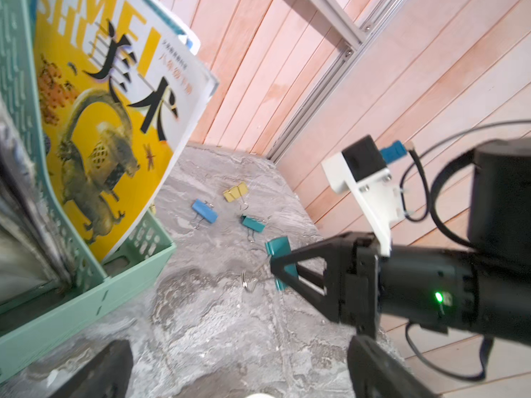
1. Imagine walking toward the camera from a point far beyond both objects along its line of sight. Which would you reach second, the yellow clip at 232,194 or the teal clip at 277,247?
the teal clip
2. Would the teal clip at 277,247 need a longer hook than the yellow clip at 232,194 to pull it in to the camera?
no
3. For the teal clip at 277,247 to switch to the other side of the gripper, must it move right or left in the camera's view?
left
